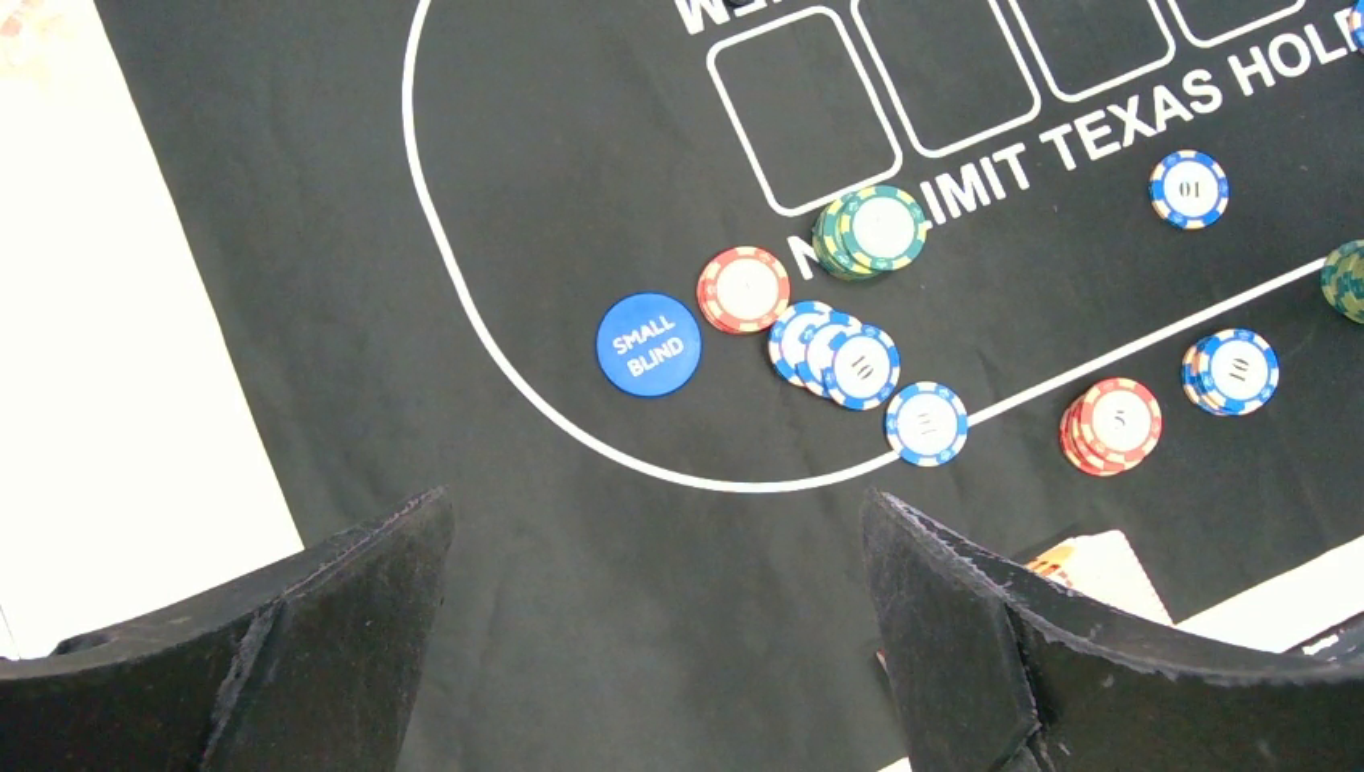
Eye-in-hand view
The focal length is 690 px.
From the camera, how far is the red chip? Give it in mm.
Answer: 320 millimetres
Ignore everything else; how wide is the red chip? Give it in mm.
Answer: 43 millimetres
